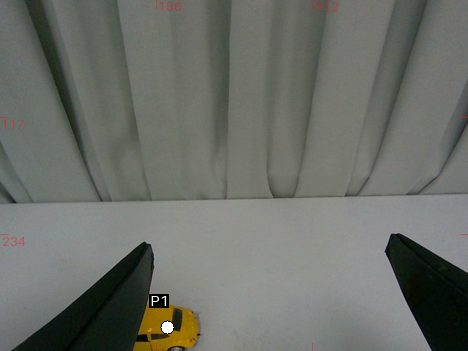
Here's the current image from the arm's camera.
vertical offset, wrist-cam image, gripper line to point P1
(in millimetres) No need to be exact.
221mm down
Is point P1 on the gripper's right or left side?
left
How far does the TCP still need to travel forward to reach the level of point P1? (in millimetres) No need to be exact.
111mm
